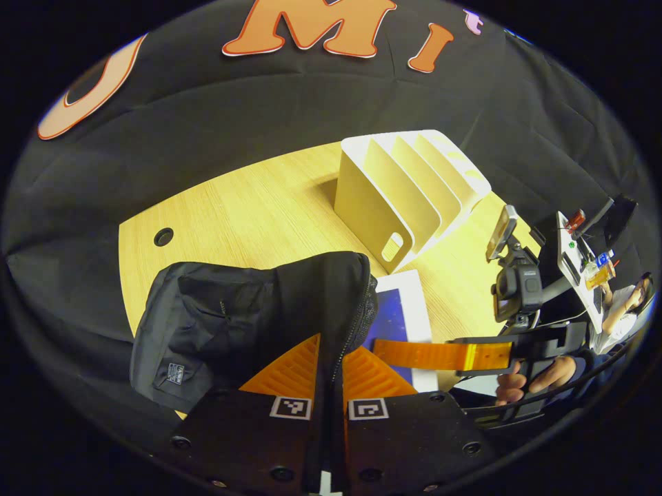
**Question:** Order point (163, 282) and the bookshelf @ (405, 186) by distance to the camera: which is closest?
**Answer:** point (163, 282)

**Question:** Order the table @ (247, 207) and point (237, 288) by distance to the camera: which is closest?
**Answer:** point (237, 288)

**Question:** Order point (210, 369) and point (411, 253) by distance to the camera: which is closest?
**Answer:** point (210, 369)

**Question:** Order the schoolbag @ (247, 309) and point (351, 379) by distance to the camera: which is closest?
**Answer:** point (351, 379)

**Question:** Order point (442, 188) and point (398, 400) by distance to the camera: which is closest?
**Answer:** point (398, 400)

